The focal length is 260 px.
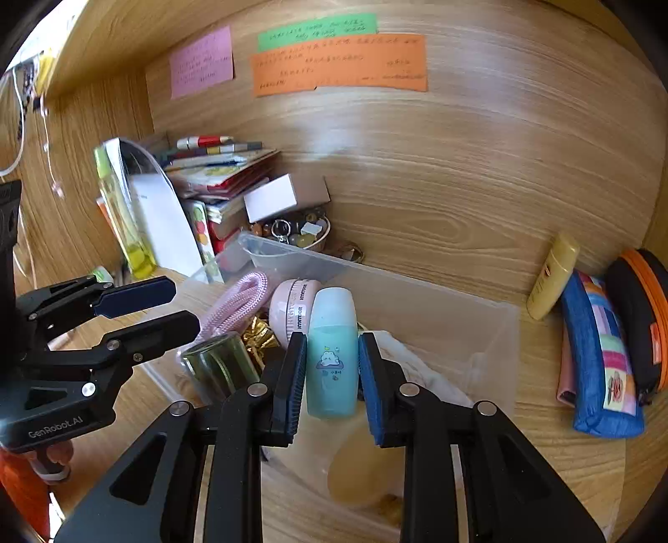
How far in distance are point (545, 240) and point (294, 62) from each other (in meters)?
0.348

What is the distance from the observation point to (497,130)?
0.181m

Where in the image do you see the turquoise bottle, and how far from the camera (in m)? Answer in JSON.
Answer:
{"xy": [333, 355], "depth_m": 0.111}

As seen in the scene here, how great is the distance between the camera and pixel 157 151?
0.331 m

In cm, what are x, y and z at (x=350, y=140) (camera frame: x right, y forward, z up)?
(2.3, 25.7, 15.1)

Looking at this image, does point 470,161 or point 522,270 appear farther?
point 522,270

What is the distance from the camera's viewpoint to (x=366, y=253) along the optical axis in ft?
1.094

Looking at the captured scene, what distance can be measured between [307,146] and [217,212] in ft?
0.431

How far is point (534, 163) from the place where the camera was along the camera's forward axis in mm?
180

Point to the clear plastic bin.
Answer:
(480,334)

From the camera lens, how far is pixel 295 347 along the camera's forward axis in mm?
106

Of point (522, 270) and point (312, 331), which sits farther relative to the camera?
point (522, 270)

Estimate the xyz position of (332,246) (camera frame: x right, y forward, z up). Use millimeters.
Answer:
(3, 339, 41)

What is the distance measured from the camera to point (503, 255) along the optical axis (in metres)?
0.253

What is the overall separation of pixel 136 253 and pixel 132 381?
0.210 metres

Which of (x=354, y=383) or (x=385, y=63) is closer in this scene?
(x=354, y=383)

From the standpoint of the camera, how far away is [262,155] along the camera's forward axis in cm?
27.3

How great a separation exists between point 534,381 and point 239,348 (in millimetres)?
257

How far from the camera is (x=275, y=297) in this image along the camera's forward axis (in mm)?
199
